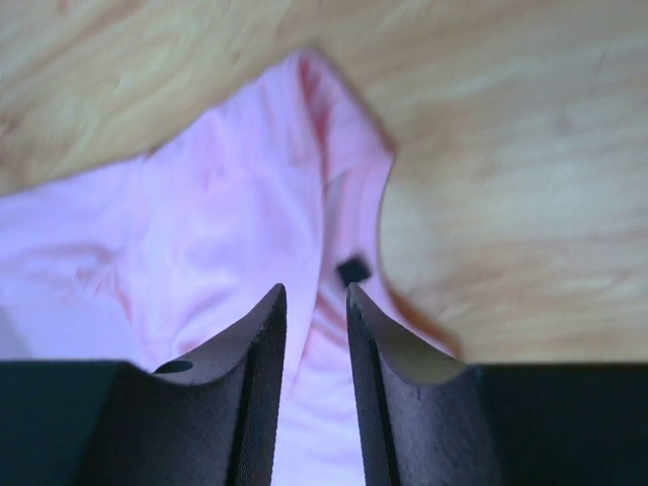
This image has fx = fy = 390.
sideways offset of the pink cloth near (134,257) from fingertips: 5.5 inches to the left.
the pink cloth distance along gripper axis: 3.9 inches.
